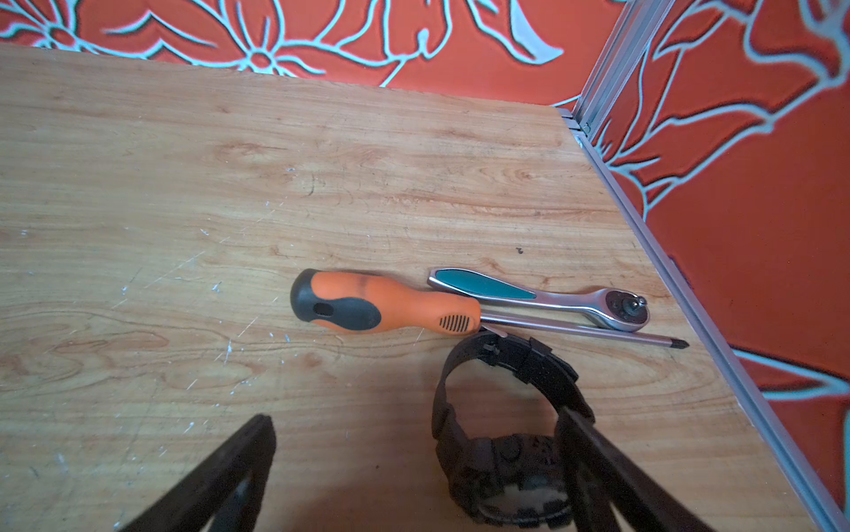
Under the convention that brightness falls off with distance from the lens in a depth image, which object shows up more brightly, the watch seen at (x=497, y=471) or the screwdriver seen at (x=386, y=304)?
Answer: the watch
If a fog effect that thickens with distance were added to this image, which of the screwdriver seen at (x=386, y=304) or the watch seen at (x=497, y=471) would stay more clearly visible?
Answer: the watch
